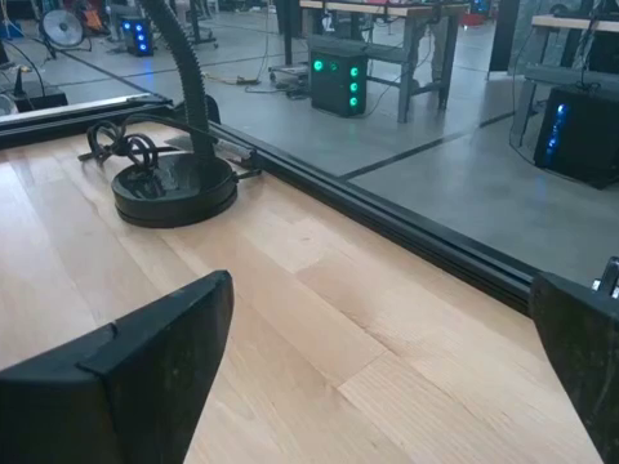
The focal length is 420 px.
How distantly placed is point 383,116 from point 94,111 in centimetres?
292.4

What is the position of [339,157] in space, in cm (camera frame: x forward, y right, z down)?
(266.6, 19.9, -47.2)

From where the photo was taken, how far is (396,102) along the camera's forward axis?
3718mm

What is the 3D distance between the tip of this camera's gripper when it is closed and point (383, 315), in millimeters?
214

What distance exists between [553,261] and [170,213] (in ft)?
5.57

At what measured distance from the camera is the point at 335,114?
3517 mm

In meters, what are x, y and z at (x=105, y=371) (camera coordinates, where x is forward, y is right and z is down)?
(0.065, -0.031, 0.021)

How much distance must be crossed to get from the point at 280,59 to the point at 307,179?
4581 millimetres

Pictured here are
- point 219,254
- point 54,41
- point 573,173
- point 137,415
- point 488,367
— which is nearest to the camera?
point 137,415

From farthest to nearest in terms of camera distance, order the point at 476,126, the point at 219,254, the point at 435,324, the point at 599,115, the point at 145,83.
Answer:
the point at 145,83
the point at 476,126
the point at 599,115
the point at 219,254
the point at 435,324

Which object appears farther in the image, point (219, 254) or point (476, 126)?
point (476, 126)

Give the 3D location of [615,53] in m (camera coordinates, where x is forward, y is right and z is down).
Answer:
(2.178, 1.695, -0.988)

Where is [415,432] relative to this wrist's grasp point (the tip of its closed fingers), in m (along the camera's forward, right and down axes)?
(0.122, 0.042, 0.094)

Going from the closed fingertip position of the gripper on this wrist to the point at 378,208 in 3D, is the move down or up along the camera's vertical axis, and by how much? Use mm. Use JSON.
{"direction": "up", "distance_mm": 43}

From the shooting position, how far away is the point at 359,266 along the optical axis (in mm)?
368

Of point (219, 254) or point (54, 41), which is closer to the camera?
point (219, 254)

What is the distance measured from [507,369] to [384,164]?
238.2 centimetres

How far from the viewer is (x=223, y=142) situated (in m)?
0.54

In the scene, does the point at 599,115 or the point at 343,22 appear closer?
the point at 599,115

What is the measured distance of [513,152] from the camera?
2.66 meters

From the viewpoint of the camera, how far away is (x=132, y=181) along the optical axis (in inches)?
18.72

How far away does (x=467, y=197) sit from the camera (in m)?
2.15

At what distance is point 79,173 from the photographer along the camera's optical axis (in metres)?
0.56

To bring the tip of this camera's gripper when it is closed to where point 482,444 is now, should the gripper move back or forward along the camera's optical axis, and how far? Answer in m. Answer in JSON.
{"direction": "forward", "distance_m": 0.114}

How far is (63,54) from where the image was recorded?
516.8cm

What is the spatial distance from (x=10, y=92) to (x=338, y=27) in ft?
8.25

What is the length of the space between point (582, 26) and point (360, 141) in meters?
1.45
